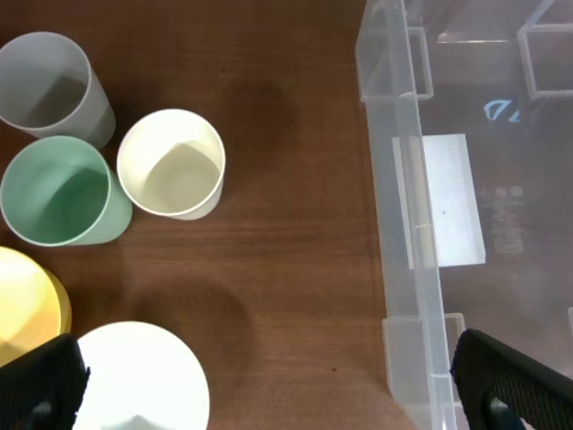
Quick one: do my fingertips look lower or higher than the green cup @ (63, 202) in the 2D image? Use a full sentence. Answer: In the 2D image, the fingertips appear lower than the green cup @ (63, 202).
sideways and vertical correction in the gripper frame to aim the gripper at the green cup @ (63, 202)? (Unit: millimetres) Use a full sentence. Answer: In gripper coordinates, pointing the fingers straight at the green cup @ (63, 202) calls for a shift of 180 mm to the left and 63 mm down.
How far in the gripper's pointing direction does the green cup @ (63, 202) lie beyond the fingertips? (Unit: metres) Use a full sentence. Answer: Measured along the approach axis, the fingertips are short of the green cup @ (63, 202) by 0.232 m.
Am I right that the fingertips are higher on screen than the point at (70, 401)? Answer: Yes.
